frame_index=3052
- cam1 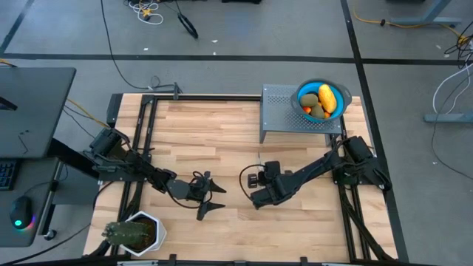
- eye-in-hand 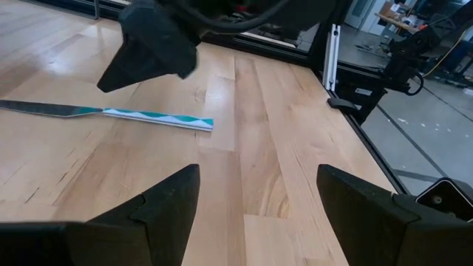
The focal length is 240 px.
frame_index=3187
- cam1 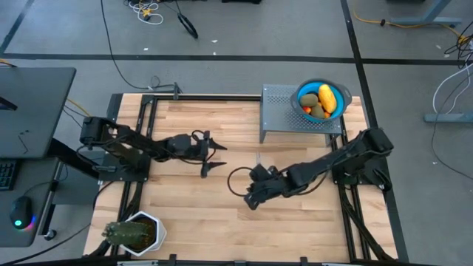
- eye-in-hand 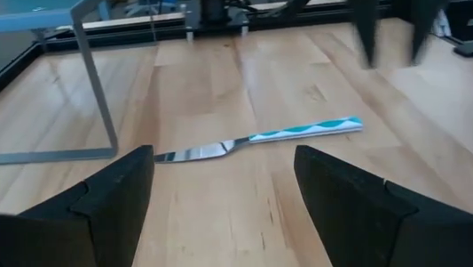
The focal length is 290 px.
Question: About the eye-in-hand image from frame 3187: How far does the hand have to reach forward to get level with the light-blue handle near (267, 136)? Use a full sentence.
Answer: Measured along the approach axis, the fingertips are short of the light-blue handle near (267, 136) by 177 millimeters.

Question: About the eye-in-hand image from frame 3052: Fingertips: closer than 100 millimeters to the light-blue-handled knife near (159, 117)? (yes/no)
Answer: no

